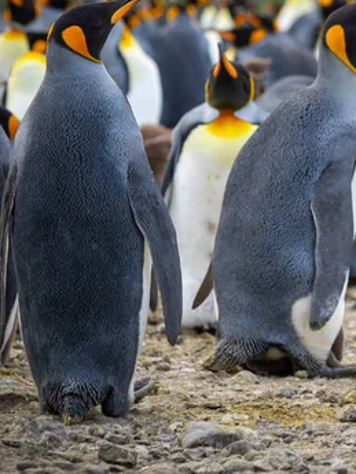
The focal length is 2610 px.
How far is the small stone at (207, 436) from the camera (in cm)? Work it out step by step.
Opposite edges: (181, 436), (243, 436)
Actual size ≈ 17.4 cm
Apparent size = 243 - 181 = 62 px
Depth = focal length × actual size / apparent size = 2610 × 17.4 / 62 = 732.5 cm
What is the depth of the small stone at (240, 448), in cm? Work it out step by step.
Opposite edges: (225, 448), (253, 448)
Actual size ≈ 7.5 cm
Apparent size = 253 - 225 = 28 px
Depth = focal length × actual size / apparent size = 2610 × 7.5 / 28 = 699.1 cm
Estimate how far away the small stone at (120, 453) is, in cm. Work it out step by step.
Opposite edges: (98, 450), (137, 460)
Actual size ≈ 10.8 cm
Apparent size = √((137 - 98)² + (460 - 450)²) = 40 px
Depth = focal length × actual size / apparent size = 2610 × 10.8 / 40 = 704.7 cm
